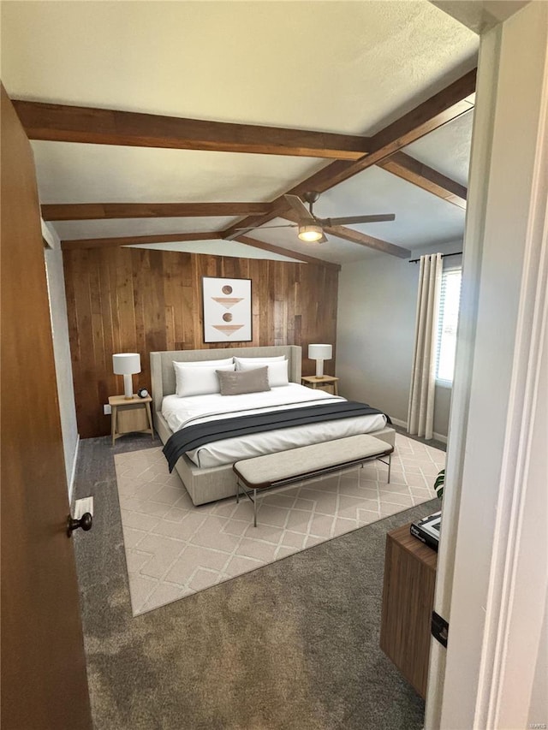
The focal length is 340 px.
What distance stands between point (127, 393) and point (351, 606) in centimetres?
329

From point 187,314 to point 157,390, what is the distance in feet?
3.65

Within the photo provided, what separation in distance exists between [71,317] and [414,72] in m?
3.94

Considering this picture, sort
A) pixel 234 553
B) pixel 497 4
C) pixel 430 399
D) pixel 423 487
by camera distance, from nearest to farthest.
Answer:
pixel 497 4 → pixel 234 553 → pixel 423 487 → pixel 430 399

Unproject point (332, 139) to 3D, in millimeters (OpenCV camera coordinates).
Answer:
(353, -1357, 2041)

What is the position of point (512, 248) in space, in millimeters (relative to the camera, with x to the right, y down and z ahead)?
(421, -205, 598)

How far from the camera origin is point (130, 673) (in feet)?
4.84

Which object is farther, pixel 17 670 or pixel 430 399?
pixel 430 399

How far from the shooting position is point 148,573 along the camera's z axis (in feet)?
6.70

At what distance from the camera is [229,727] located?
4.25 ft

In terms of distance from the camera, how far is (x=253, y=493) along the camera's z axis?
2.87m

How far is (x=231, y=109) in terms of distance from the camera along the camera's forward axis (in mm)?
1642

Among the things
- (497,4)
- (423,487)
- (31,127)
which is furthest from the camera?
(423,487)

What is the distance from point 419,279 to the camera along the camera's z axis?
4270 mm

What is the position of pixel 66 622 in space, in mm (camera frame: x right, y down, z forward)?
(-580, 720, 946)

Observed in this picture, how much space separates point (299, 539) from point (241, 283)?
357cm

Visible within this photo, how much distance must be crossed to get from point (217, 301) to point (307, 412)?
2.24 metres

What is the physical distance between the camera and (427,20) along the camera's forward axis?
121 cm

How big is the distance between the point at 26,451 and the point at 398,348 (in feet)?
15.4

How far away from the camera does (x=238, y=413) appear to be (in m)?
3.46

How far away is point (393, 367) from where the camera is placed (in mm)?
4891

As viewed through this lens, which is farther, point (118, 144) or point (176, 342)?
point (176, 342)

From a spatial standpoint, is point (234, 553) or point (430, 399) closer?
point (234, 553)
